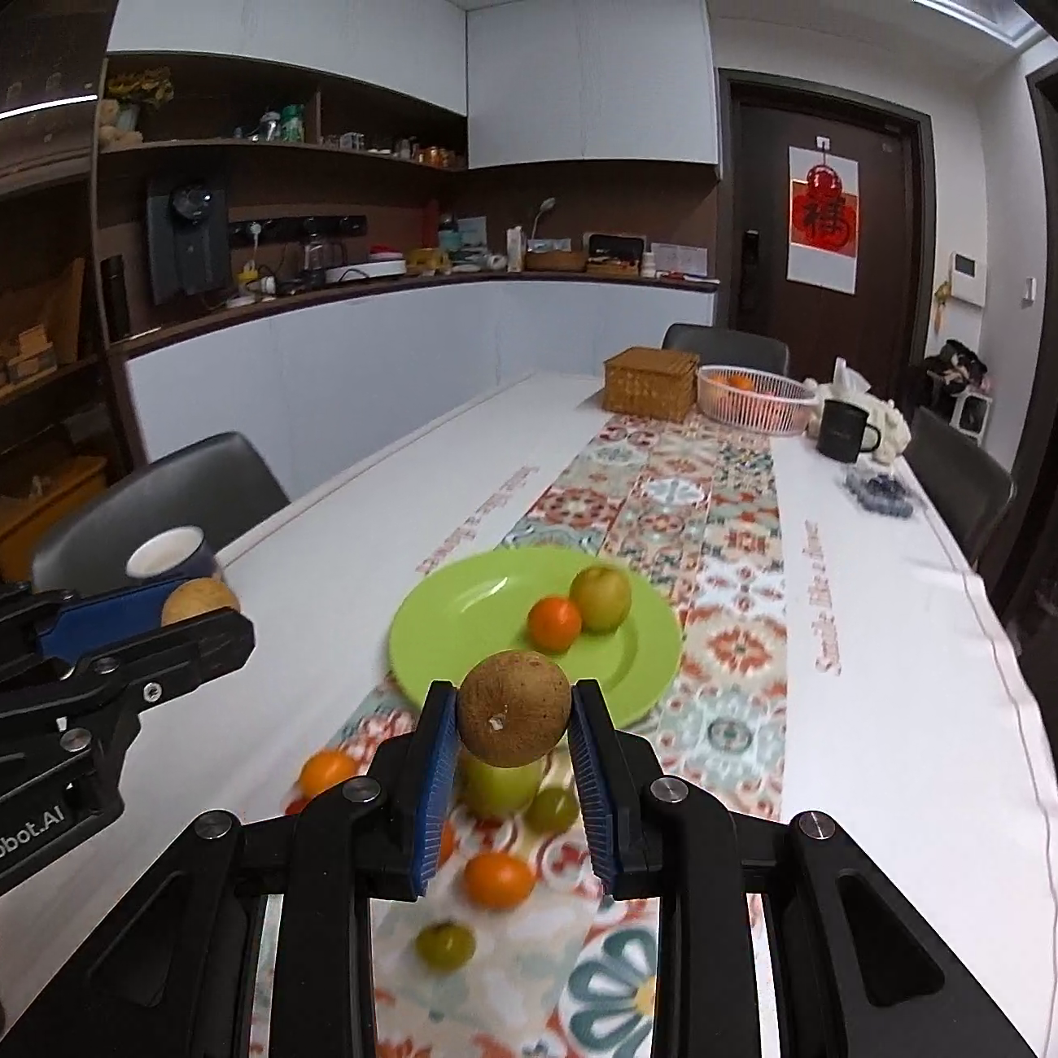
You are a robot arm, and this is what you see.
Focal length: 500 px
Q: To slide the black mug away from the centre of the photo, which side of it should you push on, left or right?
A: left
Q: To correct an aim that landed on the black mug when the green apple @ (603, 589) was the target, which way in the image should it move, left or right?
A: left
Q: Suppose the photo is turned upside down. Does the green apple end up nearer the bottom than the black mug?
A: no
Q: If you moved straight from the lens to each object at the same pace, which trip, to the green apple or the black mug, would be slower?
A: the black mug
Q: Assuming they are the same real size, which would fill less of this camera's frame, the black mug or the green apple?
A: the black mug
